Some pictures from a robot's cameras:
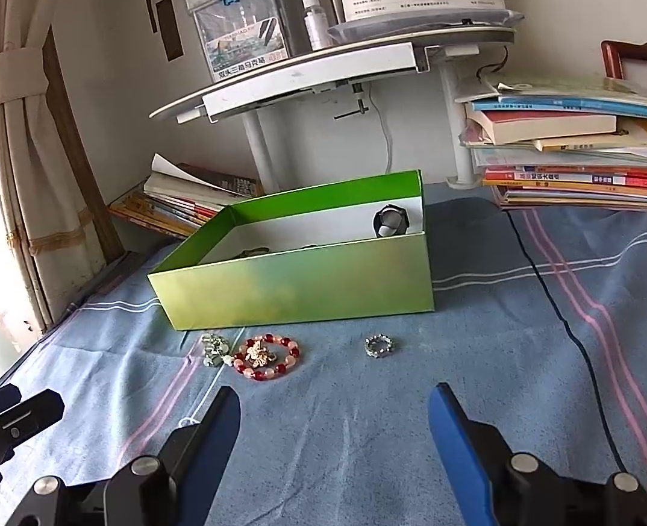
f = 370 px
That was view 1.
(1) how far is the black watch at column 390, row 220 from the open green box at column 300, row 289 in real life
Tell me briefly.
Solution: Looks like 18.9 cm.
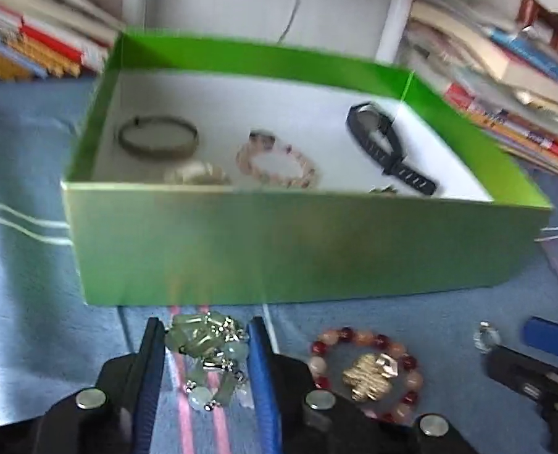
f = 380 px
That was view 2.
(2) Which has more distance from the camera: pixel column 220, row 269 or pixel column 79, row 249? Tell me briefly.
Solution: Pixel column 220, row 269, by depth.
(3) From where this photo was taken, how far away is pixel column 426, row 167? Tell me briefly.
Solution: Depth: 32.5 cm.
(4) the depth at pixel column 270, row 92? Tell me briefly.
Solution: I'd estimate 31.3 cm.
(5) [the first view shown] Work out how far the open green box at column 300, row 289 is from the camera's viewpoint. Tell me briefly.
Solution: 31.8 cm or so.
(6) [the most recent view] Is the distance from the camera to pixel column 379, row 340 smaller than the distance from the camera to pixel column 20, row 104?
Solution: Yes.
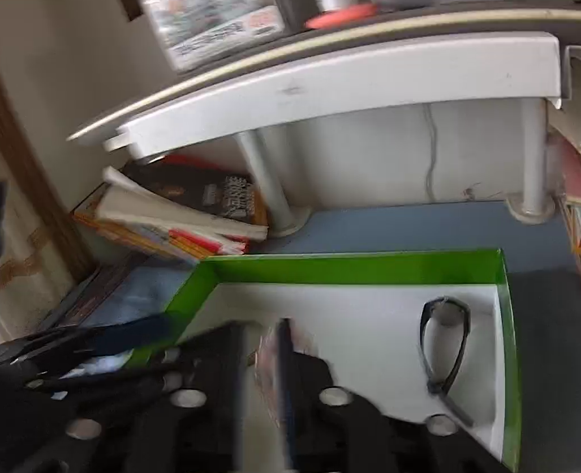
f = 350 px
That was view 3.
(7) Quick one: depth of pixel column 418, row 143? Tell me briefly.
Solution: Around 42.6 cm.
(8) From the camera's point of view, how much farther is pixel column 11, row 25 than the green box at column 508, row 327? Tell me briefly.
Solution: Depth difference is 15.8 cm.
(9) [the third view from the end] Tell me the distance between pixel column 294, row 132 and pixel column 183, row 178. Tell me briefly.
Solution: approx 22.4 cm
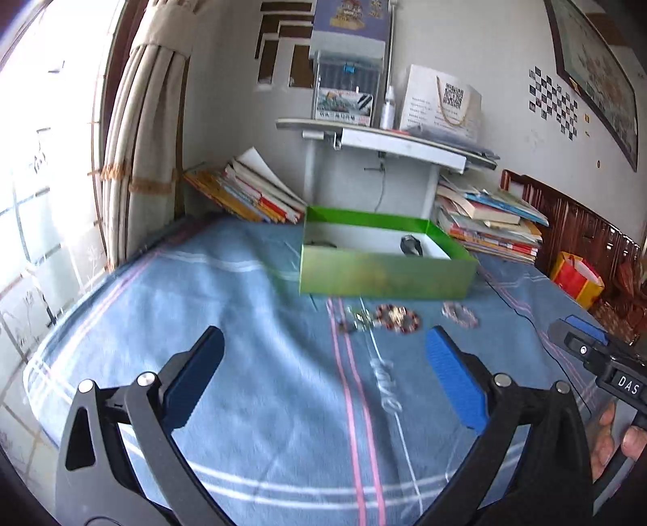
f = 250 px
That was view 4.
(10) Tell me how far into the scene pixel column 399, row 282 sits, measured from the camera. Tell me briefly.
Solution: Approximately 34.1 cm.
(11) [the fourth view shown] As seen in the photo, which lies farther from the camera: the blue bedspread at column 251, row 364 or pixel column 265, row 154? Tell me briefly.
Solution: Pixel column 265, row 154 is the more distant one.
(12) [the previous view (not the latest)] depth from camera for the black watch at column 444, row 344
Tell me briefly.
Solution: The depth is 24.4 cm.
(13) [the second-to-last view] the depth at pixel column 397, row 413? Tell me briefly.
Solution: I'd estimate 22.3 cm.
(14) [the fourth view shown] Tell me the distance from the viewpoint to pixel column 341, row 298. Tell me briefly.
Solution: 34.7 cm from the camera.
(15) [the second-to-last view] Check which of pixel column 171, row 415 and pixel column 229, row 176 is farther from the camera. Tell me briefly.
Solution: Pixel column 229, row 176 is further.
